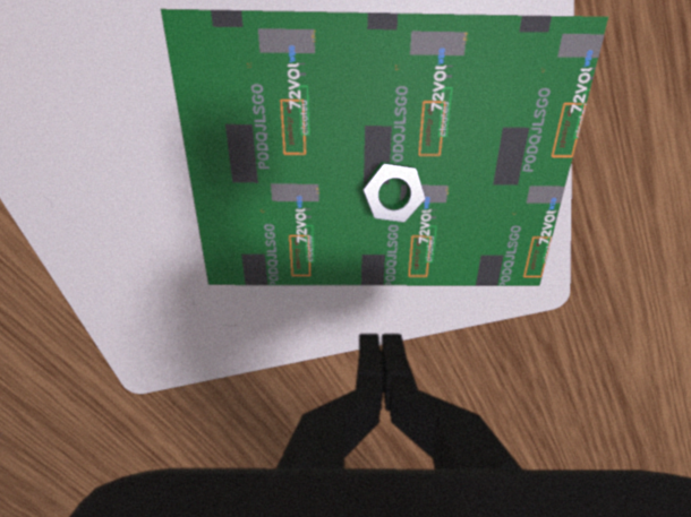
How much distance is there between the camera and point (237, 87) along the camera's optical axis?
15.4cm

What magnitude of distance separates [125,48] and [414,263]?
18.3 cm

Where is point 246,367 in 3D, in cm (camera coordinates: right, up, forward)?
(-7.1, -7.8, 24.1)

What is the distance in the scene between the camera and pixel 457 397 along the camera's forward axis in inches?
9.96

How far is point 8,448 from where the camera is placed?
0.899 feet

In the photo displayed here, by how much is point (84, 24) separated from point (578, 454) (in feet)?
1.443

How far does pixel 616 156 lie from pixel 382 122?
5.41 inches

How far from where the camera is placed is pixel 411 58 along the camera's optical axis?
0.490 ft

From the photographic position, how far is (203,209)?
0.177 meters

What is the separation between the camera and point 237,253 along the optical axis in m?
0.186

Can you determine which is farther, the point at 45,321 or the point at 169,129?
the point at 45,321

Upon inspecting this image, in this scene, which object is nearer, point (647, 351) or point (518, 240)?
point (518, 240)

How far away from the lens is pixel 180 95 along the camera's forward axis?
156mm

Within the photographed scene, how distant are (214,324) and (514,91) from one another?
0.723ft

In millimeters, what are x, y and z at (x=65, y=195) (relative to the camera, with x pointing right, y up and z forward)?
(-161, 36, 194)

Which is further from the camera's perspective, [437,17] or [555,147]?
[555,147]

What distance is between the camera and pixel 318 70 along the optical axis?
0.151m
